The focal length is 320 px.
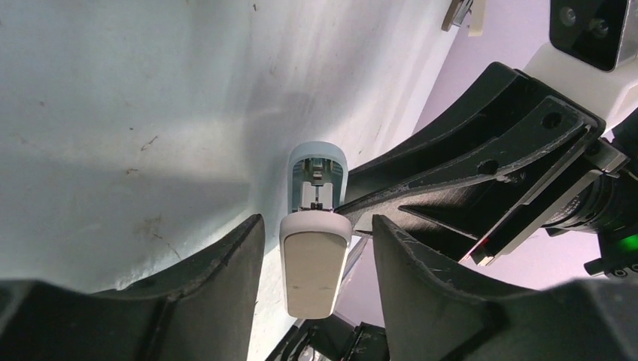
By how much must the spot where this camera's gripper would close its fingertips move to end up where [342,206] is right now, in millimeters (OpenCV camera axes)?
(13, -5, 13)

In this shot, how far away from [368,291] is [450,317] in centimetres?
82.9

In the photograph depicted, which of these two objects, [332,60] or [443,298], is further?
[332,60]

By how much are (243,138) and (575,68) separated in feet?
0.551

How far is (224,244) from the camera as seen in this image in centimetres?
10.4

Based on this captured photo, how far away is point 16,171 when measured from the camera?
2.41 inches

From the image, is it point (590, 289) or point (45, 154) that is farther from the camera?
point (45, 154)

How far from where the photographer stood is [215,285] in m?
0.080

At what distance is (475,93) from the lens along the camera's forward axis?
17.6cm

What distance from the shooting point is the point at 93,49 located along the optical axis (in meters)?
0.063

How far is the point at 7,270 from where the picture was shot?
0.224ft

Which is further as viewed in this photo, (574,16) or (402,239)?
(574,16)

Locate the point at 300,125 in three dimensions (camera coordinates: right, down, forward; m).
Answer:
(-0.010, -0.029, 0.167)

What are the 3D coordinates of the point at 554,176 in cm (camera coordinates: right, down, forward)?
(11.1, -0.2, 15.2)

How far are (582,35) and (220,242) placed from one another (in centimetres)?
18.8

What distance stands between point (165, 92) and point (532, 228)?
18.3cm

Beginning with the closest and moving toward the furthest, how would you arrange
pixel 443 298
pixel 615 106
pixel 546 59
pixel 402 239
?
pixel 443 298 → pixel 402 239 → pixel 615 106 → pixel 546 59

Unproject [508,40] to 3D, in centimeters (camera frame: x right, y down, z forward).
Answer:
(34.0, -25.4, 57.8)

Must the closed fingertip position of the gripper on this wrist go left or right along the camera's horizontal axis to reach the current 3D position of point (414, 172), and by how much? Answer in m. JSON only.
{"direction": "right", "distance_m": 0.053}

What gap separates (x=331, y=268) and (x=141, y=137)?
94mm

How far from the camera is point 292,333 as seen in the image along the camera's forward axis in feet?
1.467

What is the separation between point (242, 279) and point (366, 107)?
0.631 feet

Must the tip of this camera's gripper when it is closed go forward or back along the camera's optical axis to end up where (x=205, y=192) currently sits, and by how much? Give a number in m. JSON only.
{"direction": "back", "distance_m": 0.030}

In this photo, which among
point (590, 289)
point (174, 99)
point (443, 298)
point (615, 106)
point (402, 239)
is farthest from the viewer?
point (615, 106)

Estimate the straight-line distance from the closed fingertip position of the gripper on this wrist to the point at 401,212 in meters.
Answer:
0.048

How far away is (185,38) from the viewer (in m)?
0.081

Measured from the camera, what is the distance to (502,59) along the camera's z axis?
588 mm
